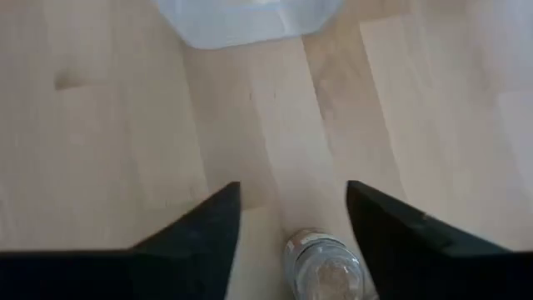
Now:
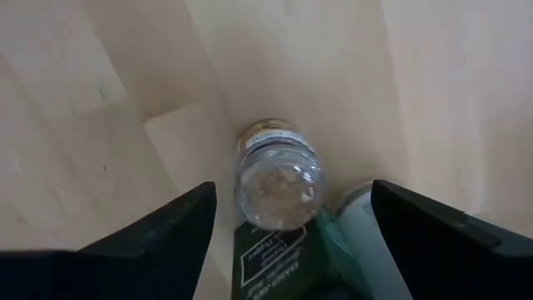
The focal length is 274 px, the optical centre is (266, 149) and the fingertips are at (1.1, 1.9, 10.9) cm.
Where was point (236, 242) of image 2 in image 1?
out of view
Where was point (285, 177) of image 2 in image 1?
[334, 268]
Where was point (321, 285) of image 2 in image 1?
out of view
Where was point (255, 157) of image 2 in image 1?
[308, 254]
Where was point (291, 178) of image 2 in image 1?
[339, 269]
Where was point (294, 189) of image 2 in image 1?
[343, 278]
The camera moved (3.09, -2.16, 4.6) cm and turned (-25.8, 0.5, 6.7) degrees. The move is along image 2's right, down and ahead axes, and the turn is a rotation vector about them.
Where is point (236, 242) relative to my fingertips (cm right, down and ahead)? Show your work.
In image 1: out of view, so can't triangulate
Depth ≈ 16.4 cm
Right of the camera = (x - centre x) · depth / focal length = (236 - 266) · 16.4 / 274 = -1.8 cm
Down from the camera = (y - centre y) · depth / focal length = (242 - 149) · 16.4 / 274 = 5.6 cm
From the fingertips = (right, down, depth) - fingertips = (-1.8, 5.6, 16.4) - (1.1, 1.9, 10.9) = (-2.9, 3.7, 5.5) cm
If I closed now, would that point be between the fingertips? no
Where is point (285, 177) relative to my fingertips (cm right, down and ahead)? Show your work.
In image 1: (334, 268)
Lens distortion: small
Without the rotation = (334, 268) rotated by (25.8, -0.5, -6.7) degrees = (332, 130)
Disparity in x = 332 - 285 = 47 px
Pixels from centre = 332 - 266 = 66 px
Depth = (focal length · move right - pixels from centre · move ahead) / disparity = (274 · 3.09 - 66 · 4.6) / 47 = (846.66 - 303.6) / 47 = 543.06 / 47 = 11.6 cm
Right of the camera = (x - centre x) · depth / focal length = (285 - 266) · 11.6 / 274 = 0.8 cm
Down from the camera = (y - centre y) · depth / focal length = (177 - 149) · 11.6 / 274 = 1.2 cm
From the fingertips = (right, down, depth) - fingertips = (0.8, 1.2, 11.6) - (1.1, 1.9, 10.9) = (-0.3, -0.7, 0.7) cm
If I closed now, would that point be between the fingertips? maybe
